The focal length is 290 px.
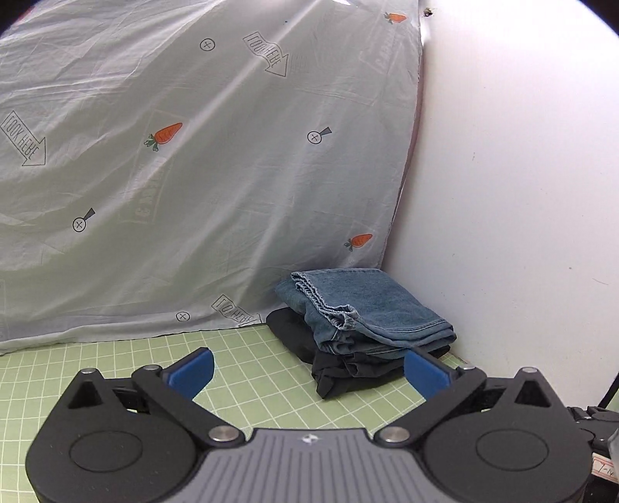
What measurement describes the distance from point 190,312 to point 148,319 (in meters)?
0.092

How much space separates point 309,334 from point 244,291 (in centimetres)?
18.4

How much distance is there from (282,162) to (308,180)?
0.064 m

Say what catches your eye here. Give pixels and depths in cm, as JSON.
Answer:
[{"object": "white wall", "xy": [522, 193], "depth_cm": 42.9}, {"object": "green grid mat", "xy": [252, 371], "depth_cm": 48.2}, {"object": "folded black garment", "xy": [344, 371], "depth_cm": 44.7}]

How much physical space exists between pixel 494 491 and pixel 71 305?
631mm

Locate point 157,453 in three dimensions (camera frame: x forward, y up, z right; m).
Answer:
(0.049, -0.037, -0.033)

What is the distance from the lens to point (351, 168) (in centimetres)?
57.1

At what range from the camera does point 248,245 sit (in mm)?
557

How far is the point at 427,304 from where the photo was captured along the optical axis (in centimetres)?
66.2

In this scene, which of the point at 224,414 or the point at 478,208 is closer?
the point at 224,414

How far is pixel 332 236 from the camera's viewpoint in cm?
63.1

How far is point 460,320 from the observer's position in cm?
58.8

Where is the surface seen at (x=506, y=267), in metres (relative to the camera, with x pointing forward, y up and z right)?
(0.484, 0.033, 0.395)

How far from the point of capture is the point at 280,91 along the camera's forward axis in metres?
0.459

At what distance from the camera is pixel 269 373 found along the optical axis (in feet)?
1.582

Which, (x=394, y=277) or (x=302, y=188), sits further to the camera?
(x=394, y=277)

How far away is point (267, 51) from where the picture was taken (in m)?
0.409

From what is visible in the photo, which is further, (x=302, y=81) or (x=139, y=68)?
(x=302, y=81)
